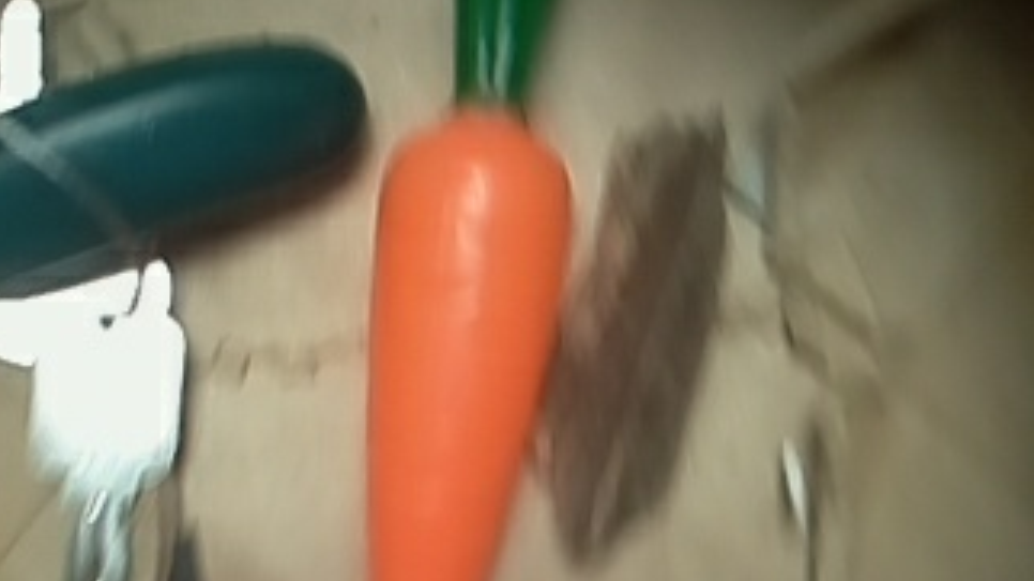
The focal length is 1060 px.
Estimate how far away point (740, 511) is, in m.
0.173
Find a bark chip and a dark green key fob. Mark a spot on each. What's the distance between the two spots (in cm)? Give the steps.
Bark chip: pixel (637, 335), depth: about 17.4 cm
Dark green key fob: pixel (130, 162), depth: about 16.3 cm
Offset across the image: about 8.4 cm
Depth offset = 17.4 - 16.3 = 1.1 cm
Total distance = sqrt(offset across the image^2 + depth offset^2) = sqrt(8.4^2 + 1.1^2) = 8.5 cm
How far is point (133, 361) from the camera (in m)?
0.173
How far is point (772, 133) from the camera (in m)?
0.175
